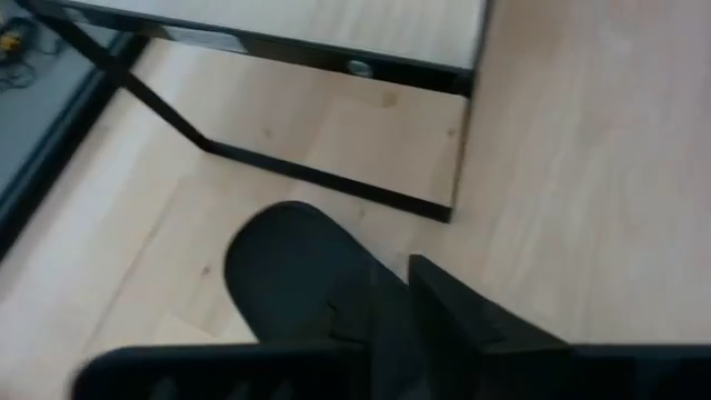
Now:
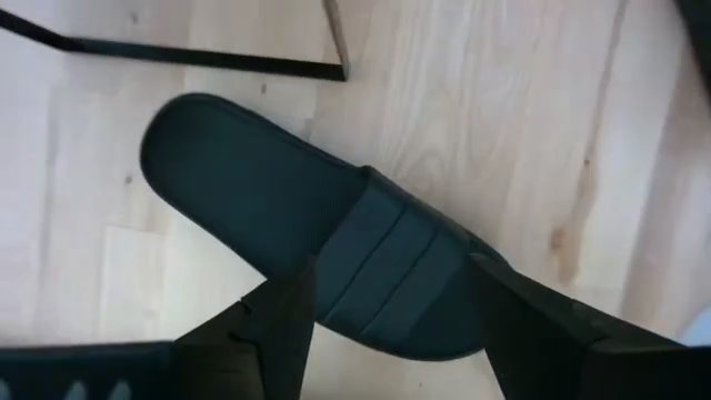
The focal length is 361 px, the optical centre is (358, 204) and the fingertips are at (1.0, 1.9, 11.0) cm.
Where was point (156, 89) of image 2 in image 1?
[263, 194]
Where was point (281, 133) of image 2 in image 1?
[366, 255]
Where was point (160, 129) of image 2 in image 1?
[253, 226]
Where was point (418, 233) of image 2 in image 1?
out of view
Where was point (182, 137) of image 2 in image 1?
[272, 239]
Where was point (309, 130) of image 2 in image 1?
[399, 262]
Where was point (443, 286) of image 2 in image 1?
out of view
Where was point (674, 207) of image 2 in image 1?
out of view
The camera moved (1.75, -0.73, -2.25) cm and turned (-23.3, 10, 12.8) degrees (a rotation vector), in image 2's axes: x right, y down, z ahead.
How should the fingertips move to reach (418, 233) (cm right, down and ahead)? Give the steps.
Match in image 1: out of view, so can't triangulate
Depth ≈ 21.6 cm
Right of the camera = (x − centre x) × depth ÷ focal length = (418 − 358) × 21.6 ÷ 361 = 3.6 cm
Down from the camera = (y − centre y) × depth ÷ focal length = (233 − 204) × 21.6 ÷ 361 = 1.7 cm
Offset = (right, down, depth) − fingertips = (3.6, 1.7, 21.6) − (1.0, 1.9, 11.0) = (2.6, -0.2, 10.6) cm
Would the fingertips close on that exact spot? no
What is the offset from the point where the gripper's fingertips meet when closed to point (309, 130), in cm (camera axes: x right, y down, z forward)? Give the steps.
Match in image 1: (399, 262)
Lens distortion: small
Corrected for the turn = (399, 262) rotated by (23.3, -10, -12.8) degrees = (331, 110)
Shift in x = 331 − 309 = 22 px
Pixels from centre = 331 − 358 = -27 px
Depth = (focal length × move right − pixels from centre × move ahead) ÷ shift = (361 × 1.75 − (-27) × (-2.25)) ÷ 22 = (631.75 − 60.75) ÷ 22 = 571 ÷ 22 = 26.0 cm
Right of the camera = (x − centre x) × depth ÷ focal length = (309 − 358) × 26.0 ÷ 361 = -3.5 cm
Down from the camera = (y − centre y) × depth ÷ focal length = (130 − 204) × 26.0 ÷ 361 = -5.3 cm
Offset = (right, down, depth) − fingertips = (-3.5, -5.3, 26.0) − (1.0, 1.9, 11.0) = (-4.5, -7.2, 15.0) cm
Would the fingertips close on that exact spot? no
